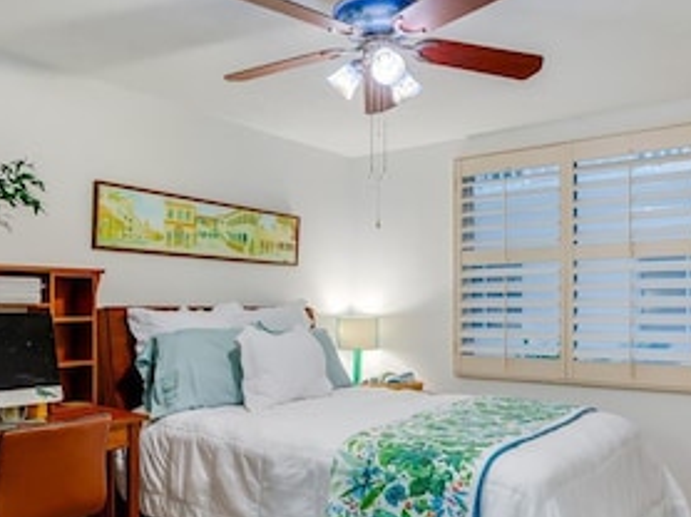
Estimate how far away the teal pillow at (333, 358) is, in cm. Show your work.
Opposite edges: (314, 327), (344, 387)
Actual size ≈ 40.1 cm
Size in the image = √((344 - 314)² + (387 - 327)²) = 67 px
Focal length ≈ 680 px
Distance = focal length × actual size / size in the image = 680 × 40.1 / 67 = 407.0 cm
